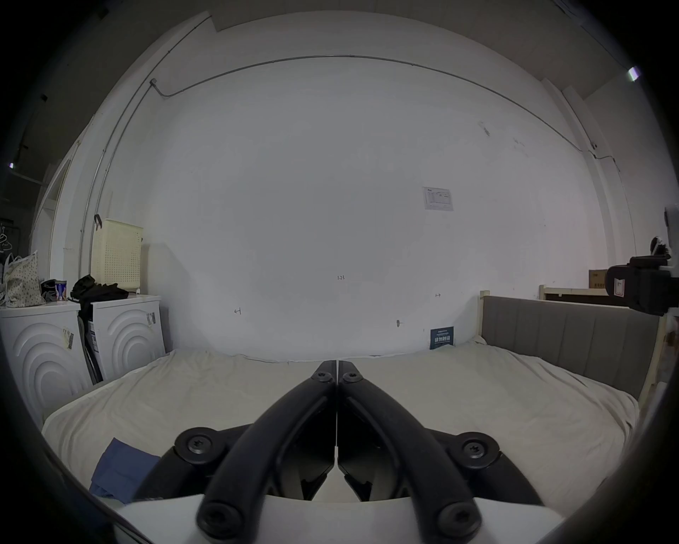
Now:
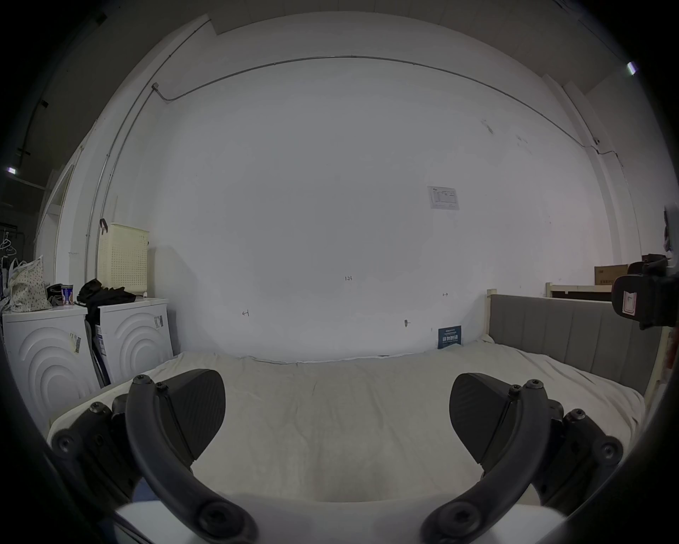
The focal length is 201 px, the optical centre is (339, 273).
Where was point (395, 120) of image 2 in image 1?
[392, 121]
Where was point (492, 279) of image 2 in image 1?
[484, 281]
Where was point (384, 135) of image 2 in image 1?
[379, 135]
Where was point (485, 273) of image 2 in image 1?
[478, 275]
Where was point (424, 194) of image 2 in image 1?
[418, 195]
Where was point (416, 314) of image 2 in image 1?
[408, 314]
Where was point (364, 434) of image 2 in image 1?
hidden
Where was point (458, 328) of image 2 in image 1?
[451, 329]
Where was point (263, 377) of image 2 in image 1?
[254, 376]
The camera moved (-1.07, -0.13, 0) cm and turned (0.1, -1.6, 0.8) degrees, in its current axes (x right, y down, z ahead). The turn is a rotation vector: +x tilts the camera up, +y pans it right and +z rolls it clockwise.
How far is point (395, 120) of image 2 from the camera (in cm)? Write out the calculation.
In image 1: (392, 121)
Lens distortion: too large to triangulate
Depth by eye ≈ 119.4 cm
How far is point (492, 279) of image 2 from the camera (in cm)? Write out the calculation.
In image 1: (484, 281)
Lens distortion: too large to triangulate
Depth by eye ≈ 115.0 cm
